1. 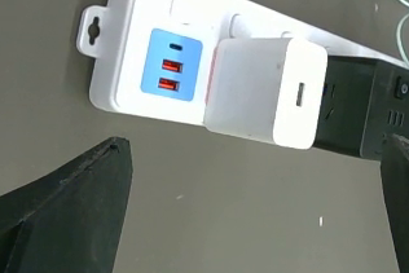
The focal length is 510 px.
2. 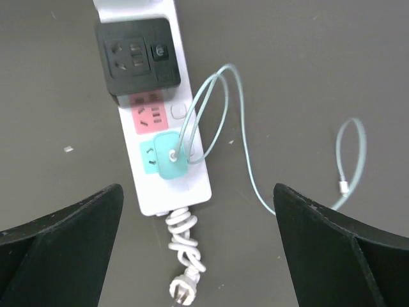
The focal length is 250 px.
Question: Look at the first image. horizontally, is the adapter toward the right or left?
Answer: right

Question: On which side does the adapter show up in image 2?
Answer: left

